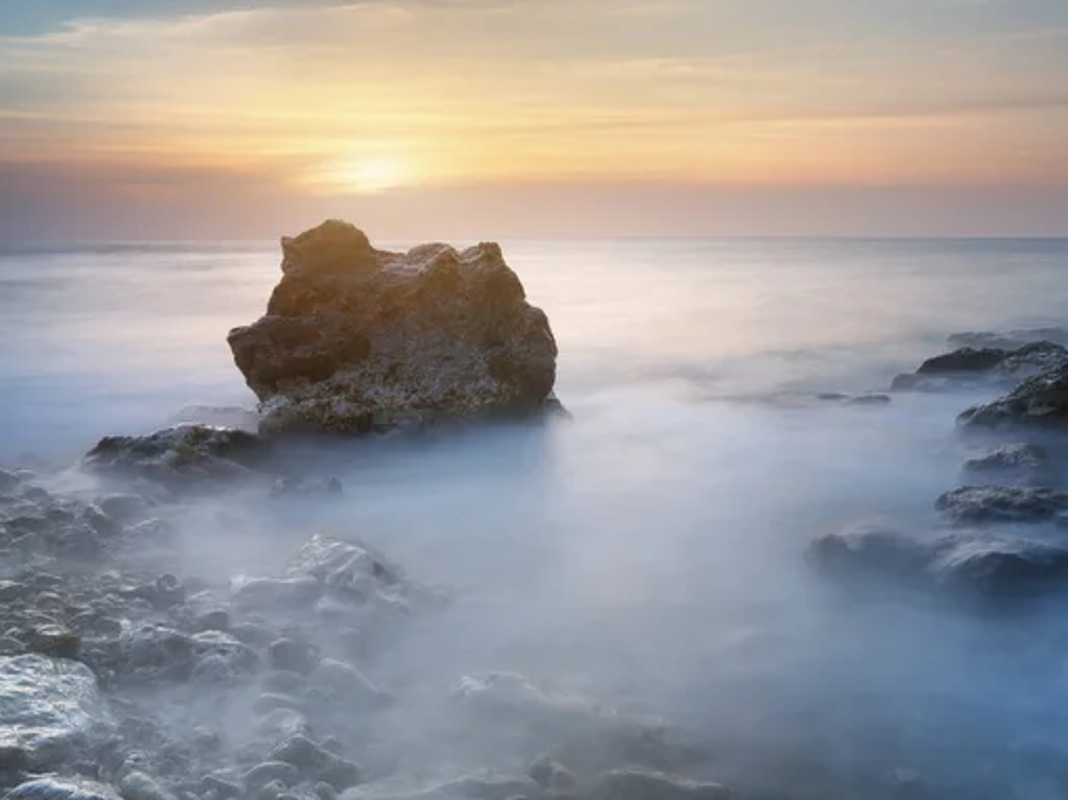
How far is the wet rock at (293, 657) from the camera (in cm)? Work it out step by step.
Opposite edges: (268, 651), (319, 658)
True span ≈ 31.0 cm
Span in the image = √((319 − 268)² + (658 − 651)²) = 51 px
Focal length ≈ 1020 px
Depth = focal length × true span ÷ span in the image = 1020 × 31.0 ÷ 51 = 620.0 cm
